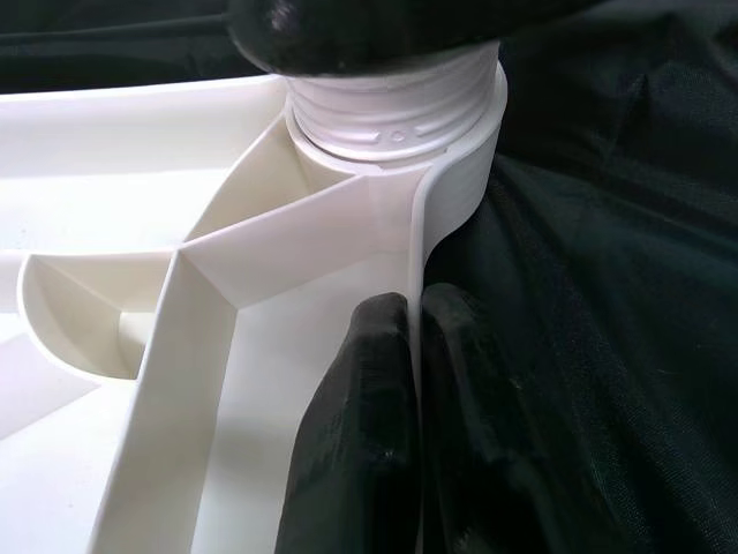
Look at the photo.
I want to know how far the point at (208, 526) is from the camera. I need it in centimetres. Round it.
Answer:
11 cm.
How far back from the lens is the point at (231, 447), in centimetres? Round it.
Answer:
12 cm.
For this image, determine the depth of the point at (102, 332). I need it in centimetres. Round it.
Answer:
14 cm.
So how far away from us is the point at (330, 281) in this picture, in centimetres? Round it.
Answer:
14 cm.
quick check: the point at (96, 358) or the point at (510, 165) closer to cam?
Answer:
The point at (96, 358).
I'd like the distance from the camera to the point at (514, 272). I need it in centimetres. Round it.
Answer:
14 cm.
